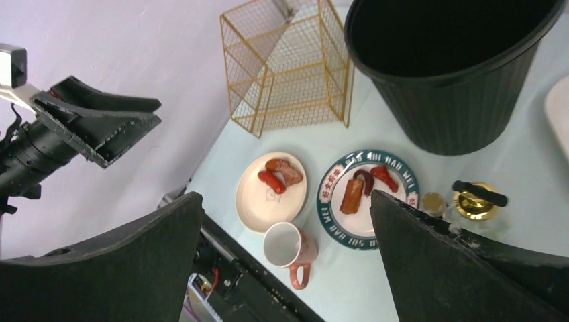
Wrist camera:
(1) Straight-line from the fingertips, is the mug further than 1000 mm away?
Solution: no
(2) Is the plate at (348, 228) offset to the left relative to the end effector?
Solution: no
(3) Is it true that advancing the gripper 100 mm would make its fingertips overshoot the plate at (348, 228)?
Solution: no
